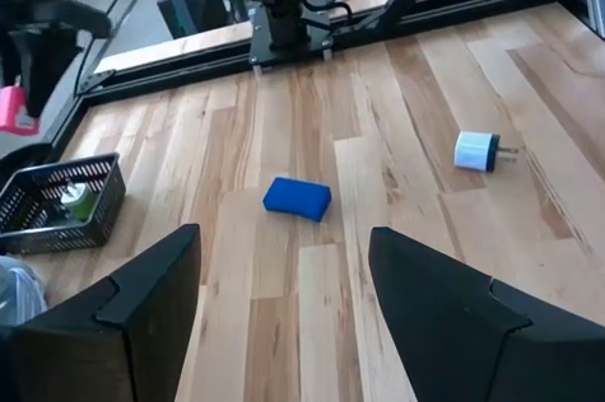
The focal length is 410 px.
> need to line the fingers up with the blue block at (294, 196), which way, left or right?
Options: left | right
right
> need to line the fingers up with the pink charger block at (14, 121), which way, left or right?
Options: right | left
left
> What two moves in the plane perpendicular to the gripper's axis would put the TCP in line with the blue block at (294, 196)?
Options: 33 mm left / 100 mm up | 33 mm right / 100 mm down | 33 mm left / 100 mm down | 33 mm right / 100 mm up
33 mm right / 100 mm down
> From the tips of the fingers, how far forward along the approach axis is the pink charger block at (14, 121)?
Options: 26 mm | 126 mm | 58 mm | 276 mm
276 mm
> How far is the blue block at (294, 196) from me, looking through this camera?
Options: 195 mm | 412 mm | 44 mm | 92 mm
412 mm
